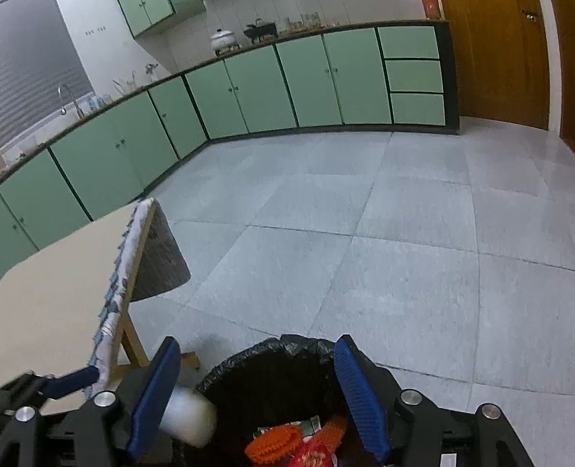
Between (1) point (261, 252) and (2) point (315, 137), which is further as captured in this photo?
(2) point (315, 137)

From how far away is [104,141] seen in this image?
170.1 centimetres

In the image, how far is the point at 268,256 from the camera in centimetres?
114.4

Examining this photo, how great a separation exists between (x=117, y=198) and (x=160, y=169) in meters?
0.464

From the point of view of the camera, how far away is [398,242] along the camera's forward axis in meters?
1.039

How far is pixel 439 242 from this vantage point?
0.991m

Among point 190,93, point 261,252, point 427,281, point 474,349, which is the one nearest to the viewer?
point 474,349

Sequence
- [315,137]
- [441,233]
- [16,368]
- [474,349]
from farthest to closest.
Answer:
[315,137] → [441,233] → [474,349] → [16,368]

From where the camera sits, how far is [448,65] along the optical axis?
1.411m

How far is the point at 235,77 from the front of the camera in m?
2.099

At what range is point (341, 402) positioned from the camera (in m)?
0.461

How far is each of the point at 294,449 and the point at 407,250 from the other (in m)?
0.775

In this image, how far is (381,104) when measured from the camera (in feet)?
5.916

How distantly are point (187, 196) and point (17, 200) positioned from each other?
1138 millimetres

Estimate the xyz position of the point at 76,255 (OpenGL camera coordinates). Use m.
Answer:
(-0.416, -0.033, -0.472)

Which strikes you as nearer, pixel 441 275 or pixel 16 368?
pixel 16 368

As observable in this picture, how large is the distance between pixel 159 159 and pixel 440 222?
80.36 inches

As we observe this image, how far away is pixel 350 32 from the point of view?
154.9cm

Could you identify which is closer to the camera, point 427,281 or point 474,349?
point 474,349

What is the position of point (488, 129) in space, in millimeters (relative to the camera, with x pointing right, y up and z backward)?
(1496, 800, -1705)

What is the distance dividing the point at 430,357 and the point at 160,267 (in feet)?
2.454

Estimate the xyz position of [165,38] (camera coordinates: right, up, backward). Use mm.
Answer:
(-1264, 2228, -2548)

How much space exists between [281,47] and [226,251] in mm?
1547
